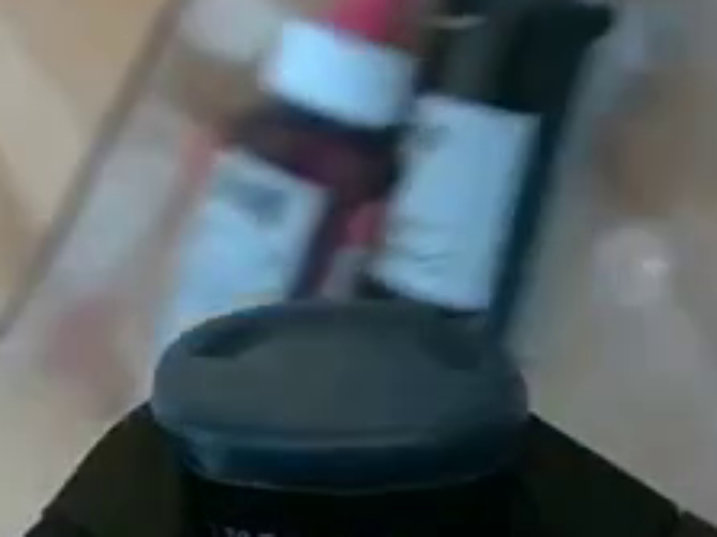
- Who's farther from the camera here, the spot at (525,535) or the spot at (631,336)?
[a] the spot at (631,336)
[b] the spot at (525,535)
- a
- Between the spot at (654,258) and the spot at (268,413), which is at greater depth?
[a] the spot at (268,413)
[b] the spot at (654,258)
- b
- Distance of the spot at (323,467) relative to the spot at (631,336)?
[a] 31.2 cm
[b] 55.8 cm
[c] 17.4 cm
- c
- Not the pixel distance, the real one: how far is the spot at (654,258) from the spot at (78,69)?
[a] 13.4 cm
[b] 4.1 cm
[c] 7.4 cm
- a
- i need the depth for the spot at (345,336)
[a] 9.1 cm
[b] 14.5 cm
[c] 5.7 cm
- a
